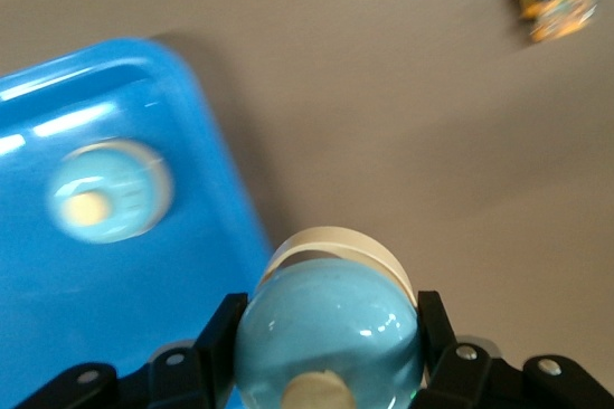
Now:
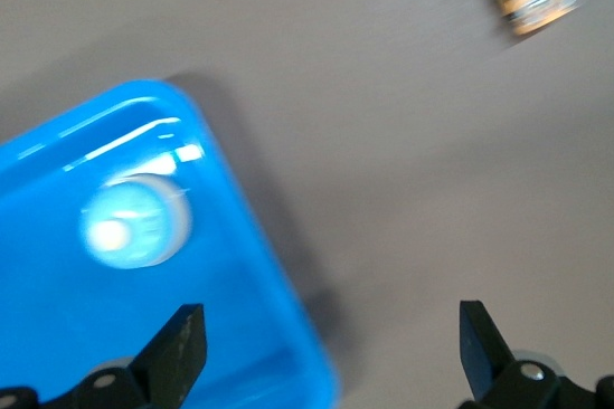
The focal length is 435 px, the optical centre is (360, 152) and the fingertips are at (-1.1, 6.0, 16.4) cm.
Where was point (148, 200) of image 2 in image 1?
[130, 172]
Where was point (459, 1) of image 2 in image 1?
out of view
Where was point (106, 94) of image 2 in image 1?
[87, 50]
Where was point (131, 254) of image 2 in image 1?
[109, 228]
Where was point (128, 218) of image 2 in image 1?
[107, 191]
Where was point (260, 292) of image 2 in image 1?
[244, 266]
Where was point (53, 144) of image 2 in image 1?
[17, 100]
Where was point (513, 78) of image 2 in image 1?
[519, 81]
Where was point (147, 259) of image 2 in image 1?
[126, 232]
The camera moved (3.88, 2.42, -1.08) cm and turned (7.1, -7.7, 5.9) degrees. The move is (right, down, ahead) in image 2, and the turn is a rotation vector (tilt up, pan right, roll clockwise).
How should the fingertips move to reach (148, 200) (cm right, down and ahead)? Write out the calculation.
Match in image 1: (130, 172)
Lens distortion: small
With the camera's turn undone = (130, 172) rotated by (-7.1, 7.7, -5.9) degrees = (203, 244)
Shift in x = 203 − 148 = 55 px
Pixels from centre = 203 − 360 = -157 px
Depth = (focal length × move right − pixels from centre × move ahead) / shift = (435 × 3.88 − (-157) × (-1.08)) / 55 = (1687.8 − 169.56) / 55 = 1518.24 / 55 = 27.6 cm
Right of the camera ≈ -13.6 cm
Down from the camera ≈ 3.1 cm
Offset = (right, down, depth) − fingertips = (-13.6, 3.1, 27.6) − (-1.1, 6.0, 16.4) = (-12.5, -2.9, 11.2) cm
Would closing now pinch that exact spot? no
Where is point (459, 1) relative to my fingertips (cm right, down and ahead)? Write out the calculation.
Match in image 1: out of view, so can't triangulate
Depth ≈ 28.7 cm
Right of the camera ≈ 6.6 cm
Down from the camera ≈ -10.1 cm
Offset = (right, down, depth) − fingertips = (6.6, -10.1, 28.7) − (-1.1, 6.0, 16.4) = (7.7, -16.1, 12.3) cm
Would closing now pinch that exact spot? no
